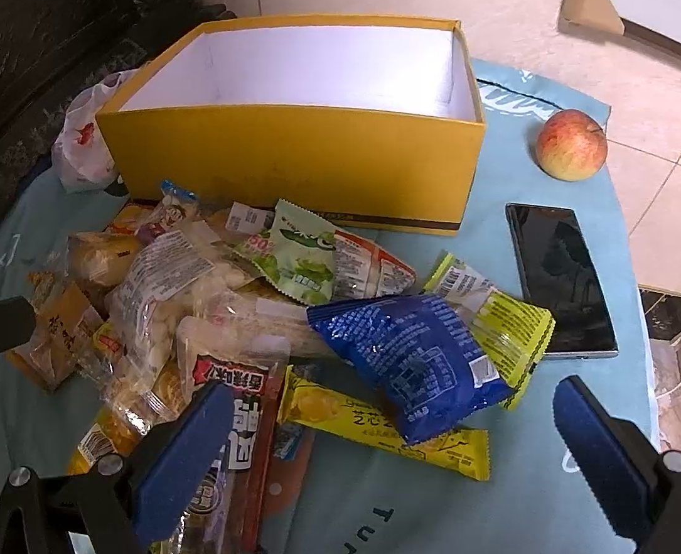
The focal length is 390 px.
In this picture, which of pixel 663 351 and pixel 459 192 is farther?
pixel 663 351

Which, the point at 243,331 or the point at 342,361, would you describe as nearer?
the point at 243,331

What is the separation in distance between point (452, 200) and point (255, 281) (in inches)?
6.45

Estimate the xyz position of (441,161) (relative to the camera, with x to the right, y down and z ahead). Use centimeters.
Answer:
(7.1, -8.4, 26.3)

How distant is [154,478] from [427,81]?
47.5 cm

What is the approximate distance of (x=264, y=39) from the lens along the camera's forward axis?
0.413 metres

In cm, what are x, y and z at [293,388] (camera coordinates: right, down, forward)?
(-2.8, 6.3, 21.5)

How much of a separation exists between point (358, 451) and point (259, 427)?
70mm

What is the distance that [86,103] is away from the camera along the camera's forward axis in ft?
1.227

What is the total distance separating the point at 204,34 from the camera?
0.409m

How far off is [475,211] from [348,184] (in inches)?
5.13

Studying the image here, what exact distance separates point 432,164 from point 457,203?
47mm

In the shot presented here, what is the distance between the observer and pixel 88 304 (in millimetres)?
264

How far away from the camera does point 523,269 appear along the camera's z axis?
0.989 feet

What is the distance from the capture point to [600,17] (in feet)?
1.141

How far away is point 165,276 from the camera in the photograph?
0.237 meters

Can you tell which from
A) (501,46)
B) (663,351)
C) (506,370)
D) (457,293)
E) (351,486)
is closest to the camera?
(351,486)

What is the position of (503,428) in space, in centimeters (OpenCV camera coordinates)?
(10.8, 10.4, 23.2)

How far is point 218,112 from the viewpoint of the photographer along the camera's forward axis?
10.12 inches

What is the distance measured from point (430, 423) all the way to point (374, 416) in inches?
1.44

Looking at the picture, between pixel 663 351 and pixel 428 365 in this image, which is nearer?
pixel 428 365

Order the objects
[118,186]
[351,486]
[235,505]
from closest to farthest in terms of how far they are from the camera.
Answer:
[235,505], [351,486], [118,186]

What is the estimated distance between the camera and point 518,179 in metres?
0.370
